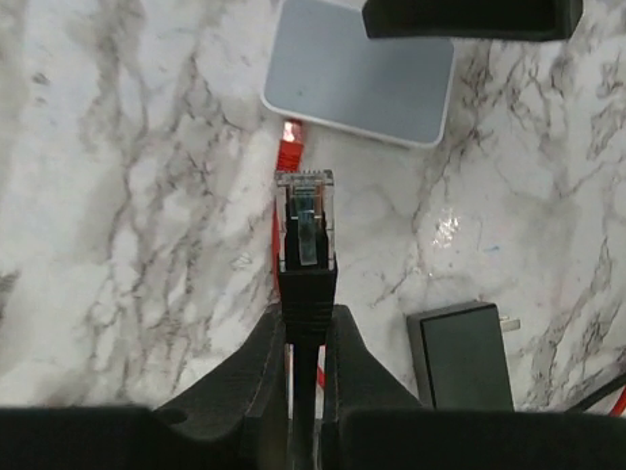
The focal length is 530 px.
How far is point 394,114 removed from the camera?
0.961ft

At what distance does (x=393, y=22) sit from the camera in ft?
0.645

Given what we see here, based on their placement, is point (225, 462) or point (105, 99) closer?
point (225, 462)

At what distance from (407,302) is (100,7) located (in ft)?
0.786

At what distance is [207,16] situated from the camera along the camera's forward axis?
12.12 inches

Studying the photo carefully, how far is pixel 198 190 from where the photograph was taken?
0.982ft

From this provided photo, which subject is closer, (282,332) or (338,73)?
(282,332)

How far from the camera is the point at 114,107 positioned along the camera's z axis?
0.297 m

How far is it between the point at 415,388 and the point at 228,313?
11.6cm

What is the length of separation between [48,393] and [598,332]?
32.2 cm

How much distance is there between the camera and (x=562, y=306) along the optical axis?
1.053ft

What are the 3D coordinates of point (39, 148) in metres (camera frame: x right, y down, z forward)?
(-0.146, -0.046, 0.291)

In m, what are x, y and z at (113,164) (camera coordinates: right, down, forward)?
(-0.109, -0.038, 0.295)

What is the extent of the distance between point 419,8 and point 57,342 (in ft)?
0.789

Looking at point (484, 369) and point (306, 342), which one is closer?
point (306, 342)

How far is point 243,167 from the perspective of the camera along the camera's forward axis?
0.304 m

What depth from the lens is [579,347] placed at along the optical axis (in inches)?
12.61

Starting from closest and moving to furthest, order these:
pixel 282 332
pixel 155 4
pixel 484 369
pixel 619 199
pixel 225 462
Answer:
pixel 225 462 → pixel 282 332 → pixel 484 369 → pixel 155 4 → pixel 619 199

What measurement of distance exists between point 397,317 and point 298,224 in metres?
0.207

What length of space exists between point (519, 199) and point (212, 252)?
0.616 feet

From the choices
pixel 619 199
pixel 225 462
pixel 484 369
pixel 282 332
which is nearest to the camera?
pixel 225 462

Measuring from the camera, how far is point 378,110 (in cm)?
29.2

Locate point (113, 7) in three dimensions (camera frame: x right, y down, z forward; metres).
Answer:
(-0.111, -0.126, 0.302)
